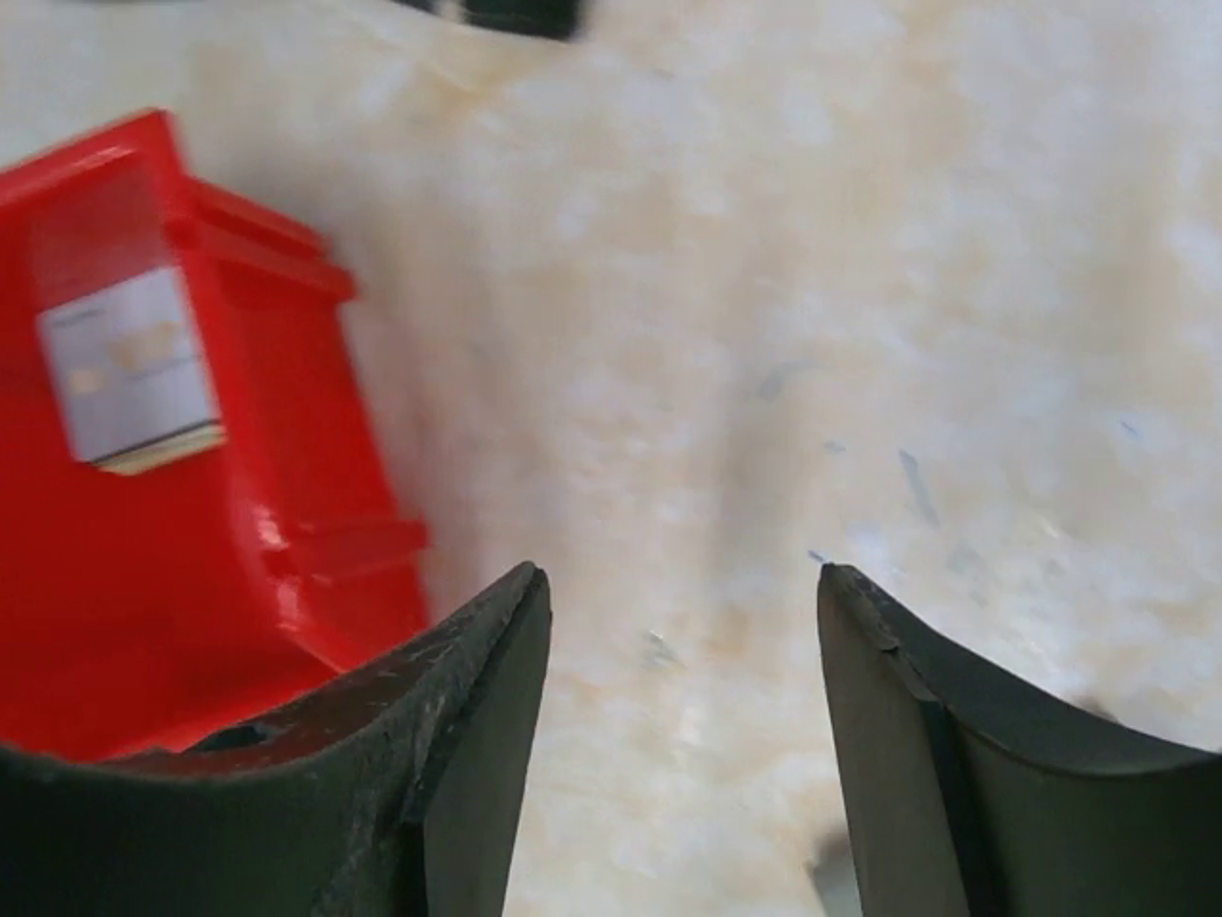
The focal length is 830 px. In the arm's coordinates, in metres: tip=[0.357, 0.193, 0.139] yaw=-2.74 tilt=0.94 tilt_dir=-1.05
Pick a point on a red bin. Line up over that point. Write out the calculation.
Red bin: pixel (132, 602)
Spot straight below the gripper: (749, 548)
Gap right in the image ≈ -0.206 m
Gap up in the image ≈ -0.020 m
Image right, in the arm's axes = (cos(yaw), sin(yaw)) = (cos(-2.74), sin(-2.74)) = (-0.920, -0.391)
Image up, in the arm's axes = (-sin(yaw), cos(yaw)) = (0.391, -0.920)
Move = gap right × image right + gap up × image up = -0.206 × (-0.920, -0.391) + (-0.020) × (0.391, -0.920) = (0.182, 0.099) m
New position = tip + move = (0.357, 0.193) + (0.182, 0.099) = (0.539, 0.292) m
Distance to move = √(0.182² + 0.099²) = 0.207 m
Already lined up (within 0.02 m)? 0.207 ≥ 0.02, so no
